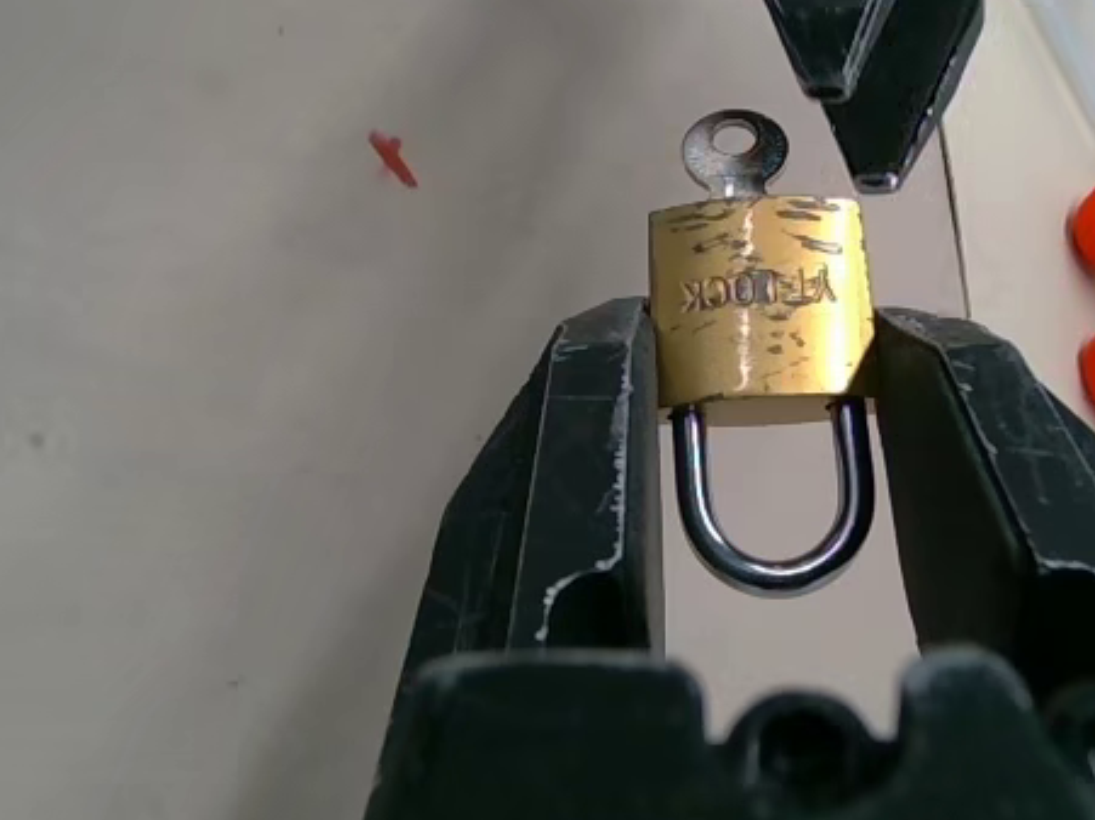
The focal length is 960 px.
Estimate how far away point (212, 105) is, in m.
0.178
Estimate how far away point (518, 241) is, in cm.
21.4
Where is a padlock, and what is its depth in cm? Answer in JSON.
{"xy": [761, 285], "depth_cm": 10.1}
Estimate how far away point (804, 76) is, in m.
0.099
